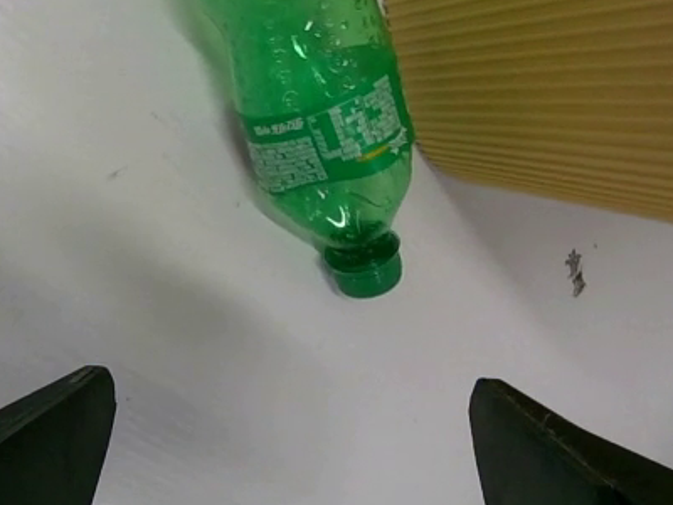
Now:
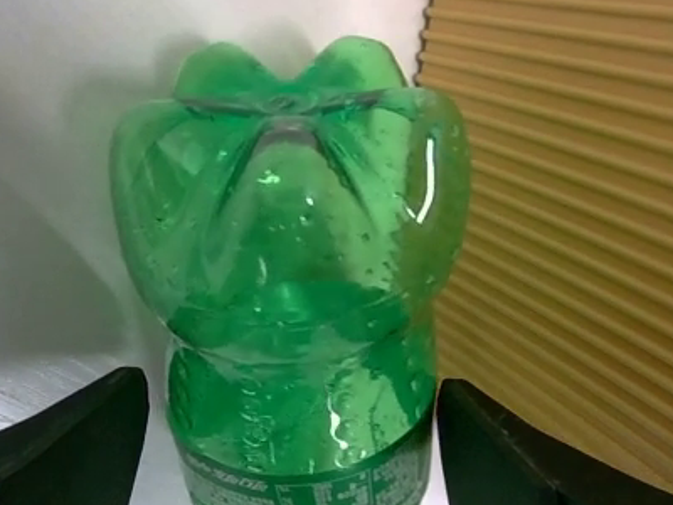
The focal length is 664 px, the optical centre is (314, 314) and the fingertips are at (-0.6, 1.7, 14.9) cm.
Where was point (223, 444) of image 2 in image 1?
[268, 94]
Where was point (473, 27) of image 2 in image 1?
out of view
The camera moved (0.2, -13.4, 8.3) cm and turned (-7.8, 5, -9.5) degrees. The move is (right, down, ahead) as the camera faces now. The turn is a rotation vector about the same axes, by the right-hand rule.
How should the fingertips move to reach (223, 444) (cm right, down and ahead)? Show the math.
Match in image 1: (268, 94)
Lens distortion: small
With the camera's turn undone = (268, 94) rotated by (7.8, -5, 9.5) degrees = (252, -24)
Parallax in y = -24 - 444 = -468 px
Pixels from centre = -24 - 314 = -338 px
Depth = (focal length * move down - pixels from centre * move ahead) / parallax = (664 * (-13.4) - (-338) * 8.3) / (-468) = (-8897.6 - (-2805.4)) / (-468) = -6092.2 / (-468) = 13.0 cm
Right of the camera = (x - centre x) * depth / focal length = (223 - 314) * 13.0 / 664 = -1.8 cm
Down from the camera = (y - centre y) * depth / focal length = (444 - 314) * 13.0 / 664 = 2.5 cm
From the fingertips = (right, down, depth) - fingertips = (-1.8, 2.5, 13.0) - (-0.6, 1.7, 14.9) = (-1.2, 0.8, -1.9) cm
Between the fingers? yes
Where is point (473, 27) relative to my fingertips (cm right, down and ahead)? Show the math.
Match in image 1: out of view, so can't triangulate
Estimated depth ~ 14.6 cm
Right of the camera = (x - centre x) * depth / focal length = (473 - 314) * 14.6 / 664 = 3.5 cm
Down from the camera = (y - centre y) * depth / focal length = (27 - 314) * 14.6 / 664 = -6.3 cm
From the fingertips = (right, down, depth) - fingertips = (3.5, -6.3, 14.6) - (-0.6, 1.7, 14.9) = (4.1, -8.0, -0.3) cm
Between the fingers? no
